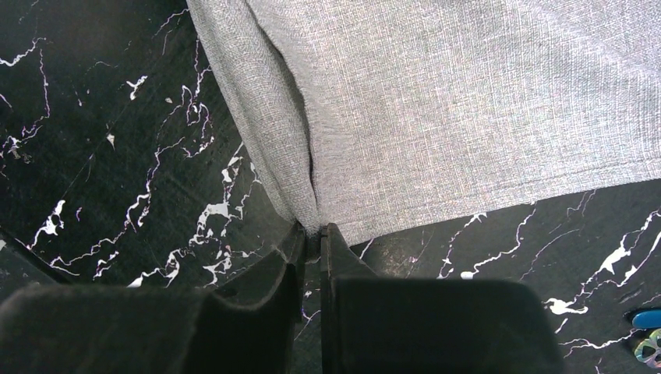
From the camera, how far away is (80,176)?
7.89 inches

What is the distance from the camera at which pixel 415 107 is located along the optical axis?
6.54 inches

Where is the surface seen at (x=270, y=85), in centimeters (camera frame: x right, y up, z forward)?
(-3.1, 5.3, 17.1)

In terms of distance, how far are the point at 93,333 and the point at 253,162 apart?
0.521ft

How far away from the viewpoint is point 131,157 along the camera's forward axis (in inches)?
7.67

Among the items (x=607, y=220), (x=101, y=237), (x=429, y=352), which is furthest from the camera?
(x=101, y=237)

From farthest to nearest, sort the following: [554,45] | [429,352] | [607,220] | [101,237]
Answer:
[101,237] → [607,220] → [554,45] → [429,352]

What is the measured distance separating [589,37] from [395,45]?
87 mm

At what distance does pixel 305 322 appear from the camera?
210mm

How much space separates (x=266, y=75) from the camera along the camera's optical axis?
171 mm

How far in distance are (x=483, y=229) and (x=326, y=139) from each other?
0.10 meters

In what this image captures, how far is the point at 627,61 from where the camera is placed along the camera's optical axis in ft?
0.50

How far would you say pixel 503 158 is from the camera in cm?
17.0

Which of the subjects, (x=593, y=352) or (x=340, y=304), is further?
(x=593, y=352)

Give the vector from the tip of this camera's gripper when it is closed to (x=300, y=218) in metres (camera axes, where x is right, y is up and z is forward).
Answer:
(-0.009, 0.002, 0.035)

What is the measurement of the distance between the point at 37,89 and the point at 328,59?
0.550ft

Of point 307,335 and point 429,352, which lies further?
point 307,335

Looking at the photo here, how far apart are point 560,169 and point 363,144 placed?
10.1cm

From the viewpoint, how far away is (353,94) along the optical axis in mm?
170

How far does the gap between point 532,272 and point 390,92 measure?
0.425 feet

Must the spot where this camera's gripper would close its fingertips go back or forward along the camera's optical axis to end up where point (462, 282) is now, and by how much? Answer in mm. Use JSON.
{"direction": "back", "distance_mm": 115}

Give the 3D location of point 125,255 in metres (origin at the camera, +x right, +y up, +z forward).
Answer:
(-0.128, -0.040, 0.209)

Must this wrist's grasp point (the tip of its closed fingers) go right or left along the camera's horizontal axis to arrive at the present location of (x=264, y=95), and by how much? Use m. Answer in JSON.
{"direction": "left", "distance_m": 0.026}

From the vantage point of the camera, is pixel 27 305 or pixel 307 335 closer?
pixel 27 305

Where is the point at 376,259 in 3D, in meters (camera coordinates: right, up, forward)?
(0.027, -0.040, 0.196)

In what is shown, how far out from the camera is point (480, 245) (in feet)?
0.62

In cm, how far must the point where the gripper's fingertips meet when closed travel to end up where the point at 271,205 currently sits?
5.3
